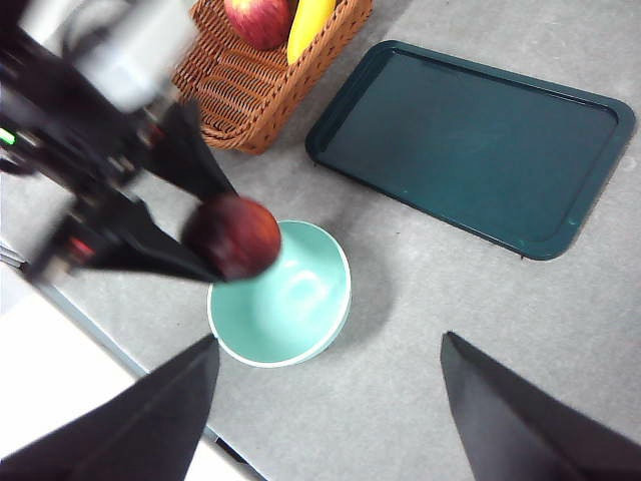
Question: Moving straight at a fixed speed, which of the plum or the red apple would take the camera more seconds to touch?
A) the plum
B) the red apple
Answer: B) the red apple

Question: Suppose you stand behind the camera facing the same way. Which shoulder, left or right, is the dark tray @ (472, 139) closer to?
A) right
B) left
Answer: A) right

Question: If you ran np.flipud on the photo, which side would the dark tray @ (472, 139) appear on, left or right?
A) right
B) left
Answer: A) right

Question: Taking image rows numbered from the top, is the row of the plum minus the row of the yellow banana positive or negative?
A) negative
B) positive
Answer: B) positive

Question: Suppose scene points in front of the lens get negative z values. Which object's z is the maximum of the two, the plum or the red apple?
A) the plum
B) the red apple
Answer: A) the plum

